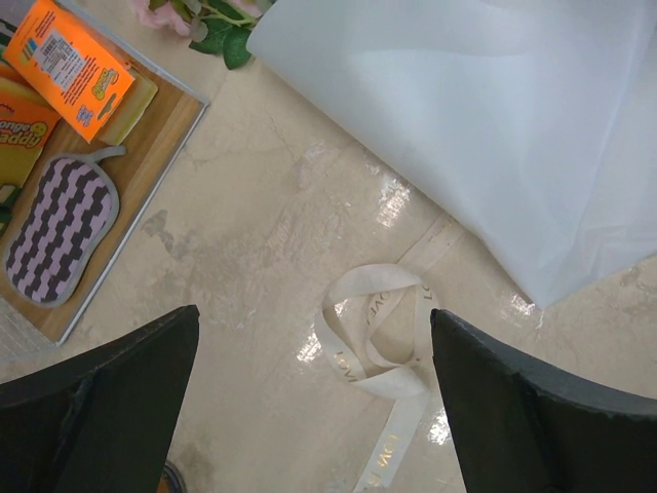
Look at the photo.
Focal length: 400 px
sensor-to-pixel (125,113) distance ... 362 mm.
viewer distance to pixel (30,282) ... 389 mm.
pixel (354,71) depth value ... 328 mm.
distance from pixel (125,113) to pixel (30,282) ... 193 mm.
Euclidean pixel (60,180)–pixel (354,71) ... 296 mm.
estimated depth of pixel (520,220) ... 328 mm.
